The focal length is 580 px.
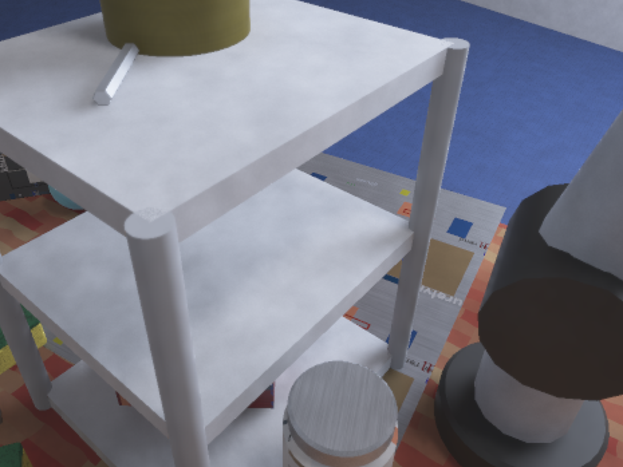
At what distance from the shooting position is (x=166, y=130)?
0.252 m

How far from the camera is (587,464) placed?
0.424 m

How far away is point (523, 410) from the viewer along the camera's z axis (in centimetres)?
41.7

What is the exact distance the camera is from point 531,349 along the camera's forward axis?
0.361 metres

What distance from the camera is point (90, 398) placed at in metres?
0.469

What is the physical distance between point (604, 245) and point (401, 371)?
248mm

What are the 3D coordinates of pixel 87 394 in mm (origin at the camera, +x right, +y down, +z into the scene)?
(-184, 132, 472)

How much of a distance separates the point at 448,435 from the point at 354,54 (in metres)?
0.301

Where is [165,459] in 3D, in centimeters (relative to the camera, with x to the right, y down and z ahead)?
(-10.9, 16.8, 43.2)

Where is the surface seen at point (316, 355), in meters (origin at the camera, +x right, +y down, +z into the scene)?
(0.004, 0.107, 0.511)

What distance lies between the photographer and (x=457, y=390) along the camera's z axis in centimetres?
46.8

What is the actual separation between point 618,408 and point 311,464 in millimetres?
323

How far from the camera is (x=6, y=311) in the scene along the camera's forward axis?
40.3 cm

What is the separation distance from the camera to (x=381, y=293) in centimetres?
59.6

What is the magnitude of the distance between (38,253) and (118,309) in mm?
86

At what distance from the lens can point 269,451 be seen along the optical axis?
1.444 feet
